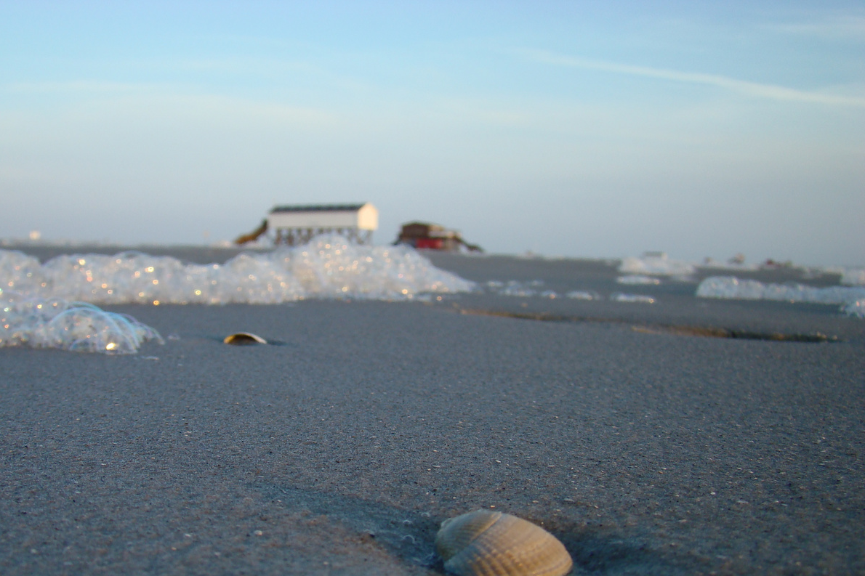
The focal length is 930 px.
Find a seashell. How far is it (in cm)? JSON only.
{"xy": [500, 549], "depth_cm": 22.4}
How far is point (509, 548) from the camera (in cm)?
22.4
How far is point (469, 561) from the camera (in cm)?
22.4
